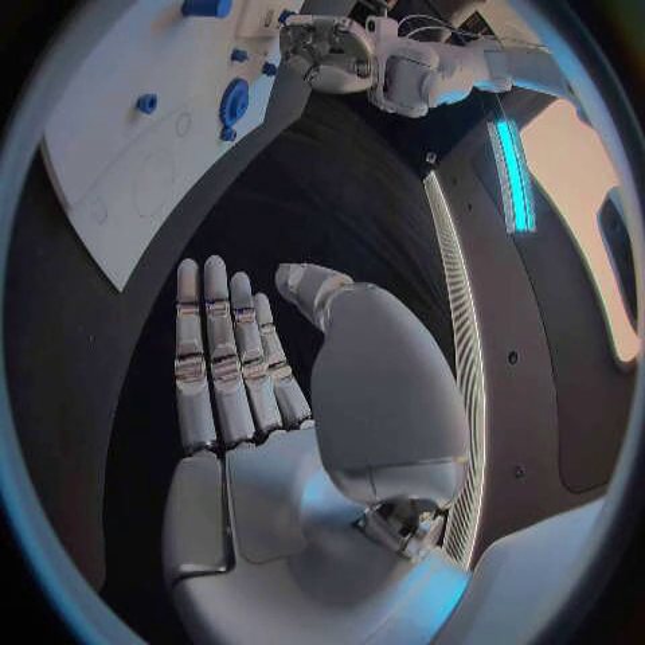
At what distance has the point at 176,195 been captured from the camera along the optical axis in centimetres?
17.3

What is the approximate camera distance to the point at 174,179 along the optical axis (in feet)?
0.497

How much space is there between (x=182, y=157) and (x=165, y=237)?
0.102m

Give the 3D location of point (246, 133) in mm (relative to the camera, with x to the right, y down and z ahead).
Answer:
(-142, -302, 268)

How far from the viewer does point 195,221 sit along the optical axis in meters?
0.270

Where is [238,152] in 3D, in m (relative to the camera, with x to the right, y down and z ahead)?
(-0.170, -0.292, 0.299)

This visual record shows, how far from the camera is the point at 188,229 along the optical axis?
25.7 cm

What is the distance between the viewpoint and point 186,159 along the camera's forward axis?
15.4cm

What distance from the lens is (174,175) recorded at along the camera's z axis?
0.147 metres

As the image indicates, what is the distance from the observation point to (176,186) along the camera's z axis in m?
0.164

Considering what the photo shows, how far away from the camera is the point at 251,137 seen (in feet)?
1.033

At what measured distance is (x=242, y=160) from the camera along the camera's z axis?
0.338 m

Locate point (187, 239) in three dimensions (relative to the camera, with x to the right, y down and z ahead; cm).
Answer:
(-23.8, -12.1, 26.6)
